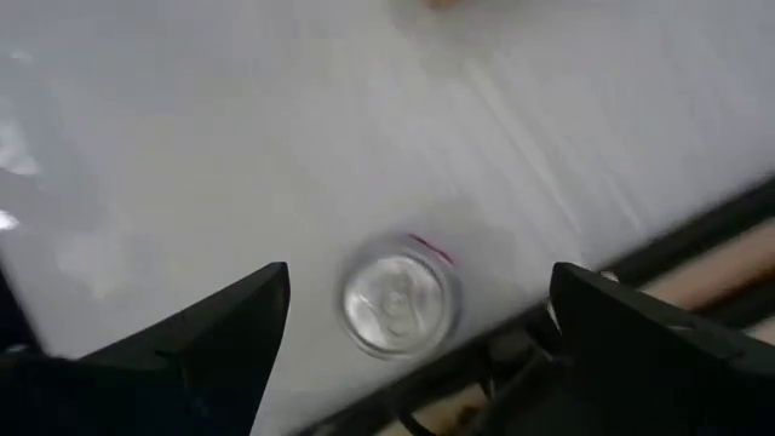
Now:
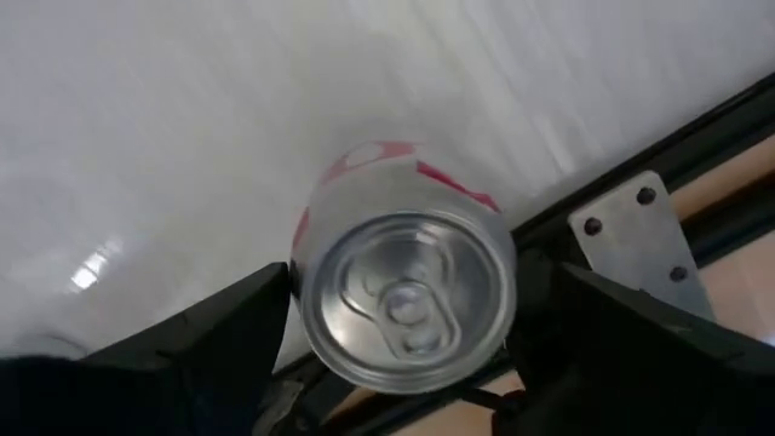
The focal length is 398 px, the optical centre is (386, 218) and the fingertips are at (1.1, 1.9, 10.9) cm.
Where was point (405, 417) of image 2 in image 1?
out of view
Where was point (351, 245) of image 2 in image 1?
[370, 270]
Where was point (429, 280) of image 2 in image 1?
[412, 292]
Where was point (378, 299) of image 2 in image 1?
[380, 300]
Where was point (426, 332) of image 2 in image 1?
[403, 324]
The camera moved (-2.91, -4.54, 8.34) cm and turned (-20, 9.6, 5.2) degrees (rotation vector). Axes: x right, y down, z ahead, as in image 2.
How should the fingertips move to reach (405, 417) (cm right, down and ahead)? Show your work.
Same point in image 1: out of view, so can't triangulate
Estimated depth ≈ 25.8 cm
Right of the camera = (x − centre x) × depth ÷ focal length = (405 − 386) × 25.8 ÷ 398 = 1.2 cm
Down from the camera = (y − centre y) × depth ÷ focal length = (417 − 218) × 25.8 ÷ 398 = 12.9 cm
Offset = (right, down, depth) − fingertips = (1.2, 12.9, 25.8) − (1.1, 1.9, 10.9) = (0.1, 11.0, 14.9) cm
Between the fingers? no
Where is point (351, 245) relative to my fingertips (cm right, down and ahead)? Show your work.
Same point in image 1: (370, 270)
Lens distortion: small
Corrected for the turn = (370, 270) rotated by (20, -9.6, -5.2) degrees = (299, 133)
Shift in y = 133 − 245 = -112 px
Pixels from centre = 133 − 218 = -85 px
Depth = (focal length × move down − pixels from centre × move ahead) ÷ shift = (398 × (-4.54) − (-85) × 8.34) ÷ (-112) = (-1806.92 − (-708.9)) ÷ (-112) = -1098.02 ÷ (-112) = 9.8 cm
Right of the camera = (x − centre x) × depth ÷ focal length = (351 − 386) × 9.8 ÷ 398 = -0.9 cm
Down from the camera = (y − centre y) × depth ÷ focal length = (245 − 218) × 9.8 ÷ 398 = 0.7 cm
Offset = (right, down, depth) − fingertips = (-0.9, 0.7, 9.8) − (1.1, 1.9, 10.9) = (-2.0, -1.2, -1.1) cm
Between the fingers? maybe
